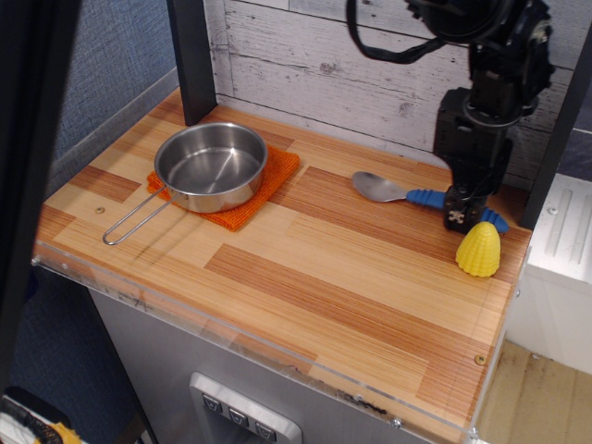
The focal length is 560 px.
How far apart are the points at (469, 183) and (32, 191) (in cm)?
33.2
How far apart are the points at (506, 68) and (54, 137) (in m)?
0.313
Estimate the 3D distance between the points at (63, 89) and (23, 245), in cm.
4.5
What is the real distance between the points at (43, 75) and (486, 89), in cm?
31.5
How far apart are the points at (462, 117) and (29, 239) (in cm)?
32.3
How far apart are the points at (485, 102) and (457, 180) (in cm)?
6.1
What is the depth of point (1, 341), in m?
0.165
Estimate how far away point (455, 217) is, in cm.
42.9
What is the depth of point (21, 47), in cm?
12.9
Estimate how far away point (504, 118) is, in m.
0.388
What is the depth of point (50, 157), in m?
0.148
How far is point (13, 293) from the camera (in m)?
0.160
